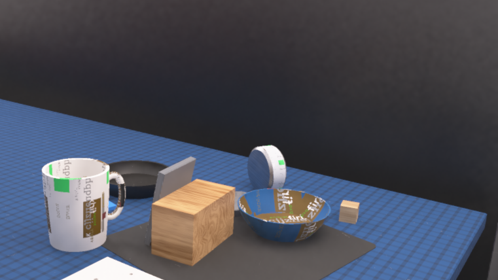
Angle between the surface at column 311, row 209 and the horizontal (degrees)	57°
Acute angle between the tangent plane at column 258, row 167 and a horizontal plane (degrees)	90°
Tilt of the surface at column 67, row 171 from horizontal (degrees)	88°
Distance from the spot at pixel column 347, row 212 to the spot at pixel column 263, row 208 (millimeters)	135 millimeters
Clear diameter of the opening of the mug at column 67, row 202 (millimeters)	82 millimeters
